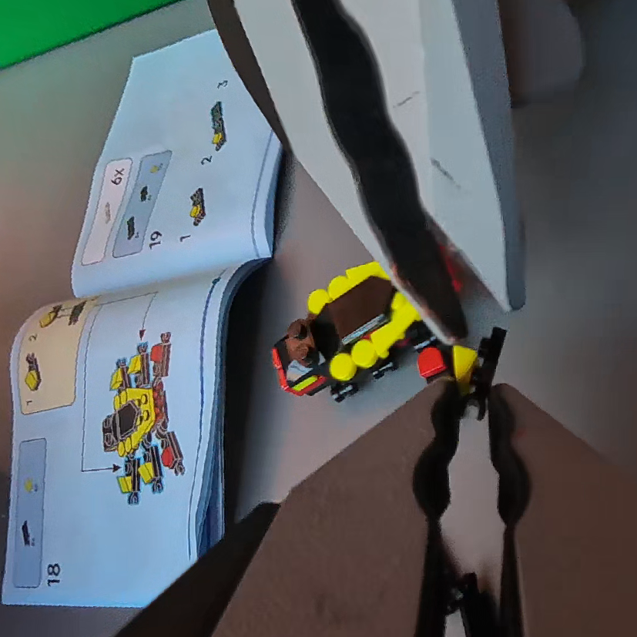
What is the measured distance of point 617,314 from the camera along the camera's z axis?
0.549 feet

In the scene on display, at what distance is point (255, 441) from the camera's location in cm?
22.1

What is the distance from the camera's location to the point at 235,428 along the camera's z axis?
0.23m

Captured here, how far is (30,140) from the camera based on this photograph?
0.40 meters

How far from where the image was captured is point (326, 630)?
7.1 cm

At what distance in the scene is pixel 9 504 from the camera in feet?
0.87

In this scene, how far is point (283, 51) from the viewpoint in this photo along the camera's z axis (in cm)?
17.0
